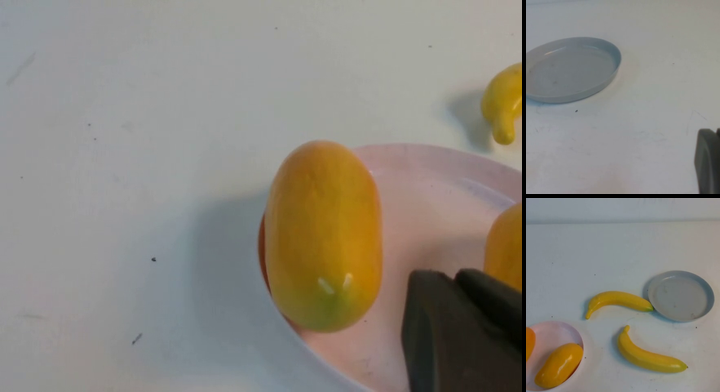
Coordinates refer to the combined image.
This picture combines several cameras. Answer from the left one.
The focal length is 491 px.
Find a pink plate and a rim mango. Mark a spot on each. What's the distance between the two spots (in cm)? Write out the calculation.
Pink plate: at (432, 212), depth ≈ 30.3 cm
Rim mango: at (326, 231), depth ≈ 19.6 cm
Offset in the image plane ≈ 8.0 cm
Depth offset = 30.3 − 19.6 = 10.7 cm
Distance = √(offset in the image plane² + depth offset²) = √(8.0² + 10.7²) = 13.4 cm
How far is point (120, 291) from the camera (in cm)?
26.4
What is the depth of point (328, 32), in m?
0.503
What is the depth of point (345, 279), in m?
0.187
